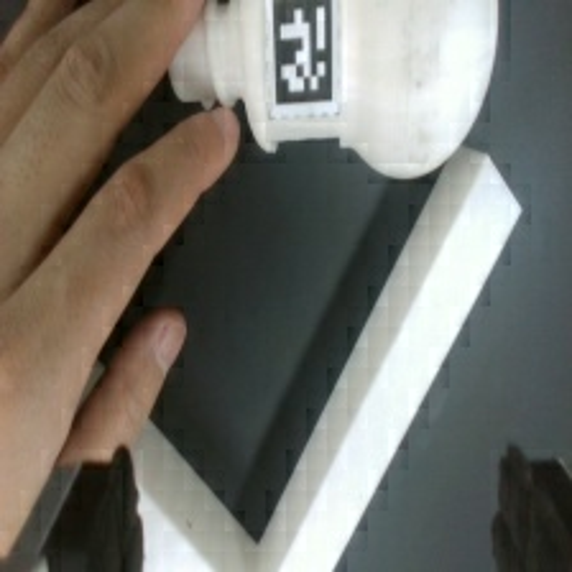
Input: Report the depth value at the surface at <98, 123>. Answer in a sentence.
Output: The surface at <98, 123> has a depth from the camera of 12.6 cm.
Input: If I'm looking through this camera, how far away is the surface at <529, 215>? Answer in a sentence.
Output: Relative to the camera, the surface at <529, 215> sits at a depth of 19.6 cm.
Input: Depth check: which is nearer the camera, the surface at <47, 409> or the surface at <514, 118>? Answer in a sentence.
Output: Between the surface at <47, 409> and the surface at <514, 118>, the one closer to the camera is the surface at <47, 409>.
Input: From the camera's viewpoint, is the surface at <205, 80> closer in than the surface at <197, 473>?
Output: yes
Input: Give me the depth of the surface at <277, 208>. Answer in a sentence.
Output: The surface at <277, 208> lies at roughly 18.9 cm from the camera.
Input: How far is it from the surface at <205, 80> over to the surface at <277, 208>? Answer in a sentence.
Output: The surface at <205, 80> and the surface at <277, 208> are 5.2 cm apart.
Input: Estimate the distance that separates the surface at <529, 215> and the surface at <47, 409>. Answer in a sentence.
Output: The straight-line distance between the surface at <529, 215> and the surface at <47, 409> is 20.5 cm.
